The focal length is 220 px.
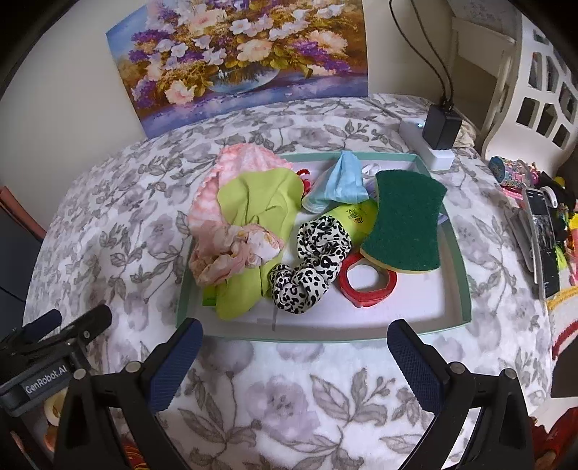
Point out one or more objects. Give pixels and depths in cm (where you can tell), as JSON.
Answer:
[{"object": "pink knitted cloth", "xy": [235, 170], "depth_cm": 25.4}, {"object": "black adapter", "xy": [439, 134], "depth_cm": 23.4}, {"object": "flower painting", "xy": [246, 58]}, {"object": "lime cloth", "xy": [260, 203], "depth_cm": 23.1}, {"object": "shallow mint-green tray", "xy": [464, 286], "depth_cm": 17.4}, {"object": "leopard-print scrunchie", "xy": [314, 264], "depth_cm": 19.2}]

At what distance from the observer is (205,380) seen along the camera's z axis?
191 mm

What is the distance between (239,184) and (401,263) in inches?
7.52

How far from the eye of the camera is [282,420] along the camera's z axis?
166mm

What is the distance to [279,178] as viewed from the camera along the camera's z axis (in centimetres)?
23.7

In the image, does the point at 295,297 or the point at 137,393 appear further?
the point at 295,297

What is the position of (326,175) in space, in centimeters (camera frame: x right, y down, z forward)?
(3.8, -9.1, 24.3)

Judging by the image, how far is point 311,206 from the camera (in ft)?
0.779

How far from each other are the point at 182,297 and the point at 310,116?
1.230 ft

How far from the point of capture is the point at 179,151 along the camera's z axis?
1.291 ft

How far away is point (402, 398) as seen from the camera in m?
0.160

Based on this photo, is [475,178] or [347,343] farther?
[475,178]

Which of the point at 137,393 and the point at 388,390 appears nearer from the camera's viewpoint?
the point at 137,393

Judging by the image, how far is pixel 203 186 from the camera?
0.238 metres

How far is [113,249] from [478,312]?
543 millimetres

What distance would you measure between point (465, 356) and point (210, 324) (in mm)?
279

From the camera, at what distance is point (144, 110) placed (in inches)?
15.60

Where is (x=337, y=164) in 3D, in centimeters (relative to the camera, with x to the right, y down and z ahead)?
(5.1, -10.2, 23.3)
